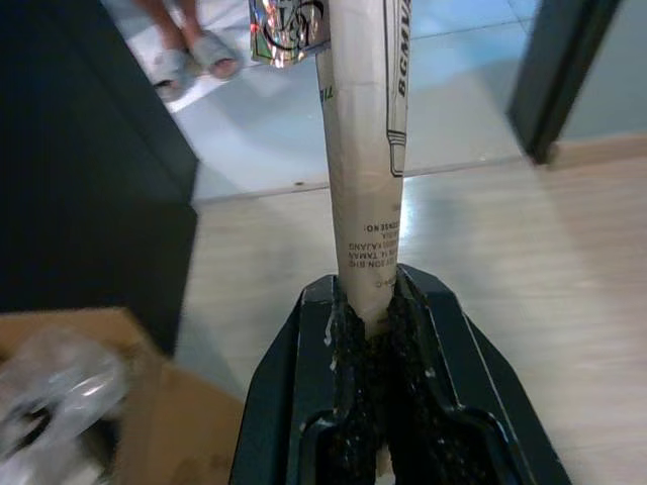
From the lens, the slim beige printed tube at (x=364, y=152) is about 2.8 in away.
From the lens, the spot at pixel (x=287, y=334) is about 3.0 in away.
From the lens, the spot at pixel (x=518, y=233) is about 32.8 in away.
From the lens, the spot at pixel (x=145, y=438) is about 13.7 in away.
